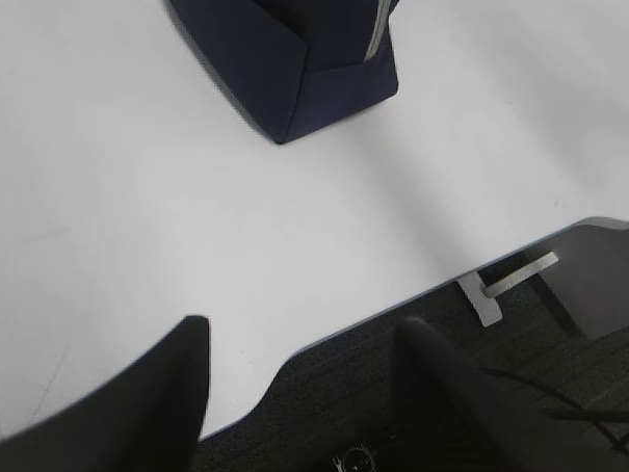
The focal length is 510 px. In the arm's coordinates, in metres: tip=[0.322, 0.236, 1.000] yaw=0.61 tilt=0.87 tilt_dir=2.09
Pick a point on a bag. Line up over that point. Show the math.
Bag: at (287, 53)
Going straight down, the gripper lands at: (259, 461)
Offset right in the picture: about 0.006 m
Offset up in the picture: about 0.270 m
Picture right, in the arm's axes = (cos(yaw), sin(yaw)) = (cos(0.61), sin(0.61)) = (0.820, 0.573)
Picture up, in the arm's axes = (-sin(yaw), cos(yaw)) = (-0.573, 0.820)
Move = offset right * picture right + offset up * picture up = 0.006 * (0.820, 0.573) + 0.270 * (-0.573, 0.820) = (-0.150, 0.225) m
Target = tip + move = (0.322, 0.236) + (-0.150, 0.225) = (0.172, 0.461) m
Distance to move = sqrt((-0.150)^2 + 0.225^2) = 0.270 m
Lined up already (within 0.02 m)? 0.270 >= 0.02, so no
